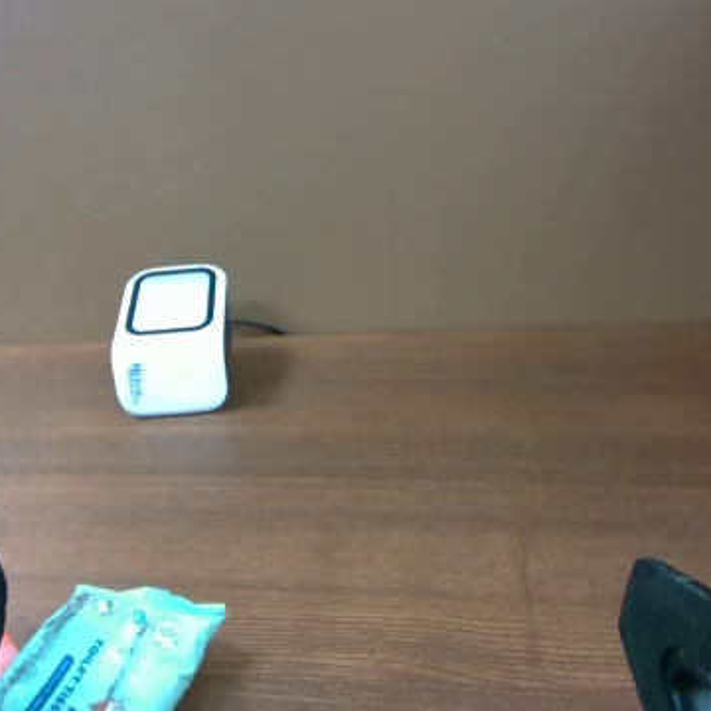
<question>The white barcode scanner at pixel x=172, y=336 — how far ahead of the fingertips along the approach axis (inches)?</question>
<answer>15.6 inches</answer>
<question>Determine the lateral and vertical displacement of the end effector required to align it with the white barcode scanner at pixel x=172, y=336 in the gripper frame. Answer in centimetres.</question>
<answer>left 11.5 centimetres, down 12.8 centimetres</answer>
